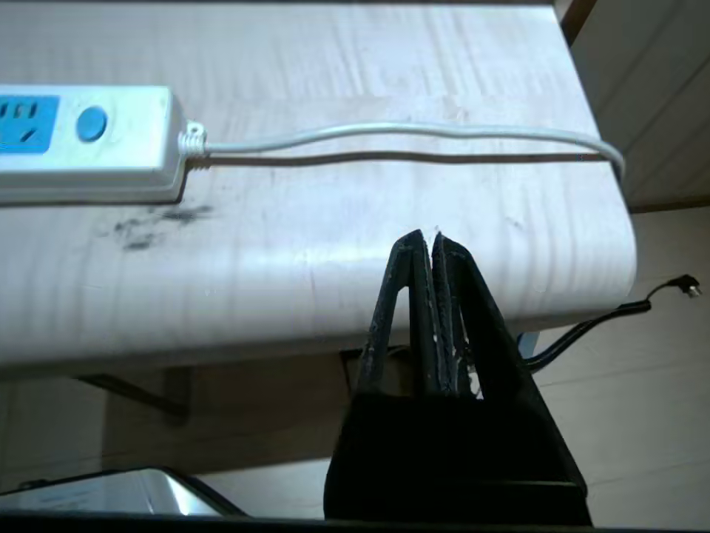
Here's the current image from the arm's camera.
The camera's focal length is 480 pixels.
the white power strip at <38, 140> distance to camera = 22.4cm
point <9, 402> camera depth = 98.0cm
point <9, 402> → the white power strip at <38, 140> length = 98.3cm
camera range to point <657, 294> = 106.3cm
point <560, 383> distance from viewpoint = 98.9cm
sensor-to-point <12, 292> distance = 22.4cm
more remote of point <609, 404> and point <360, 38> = point <609, 404>
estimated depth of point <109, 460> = 94.3cm
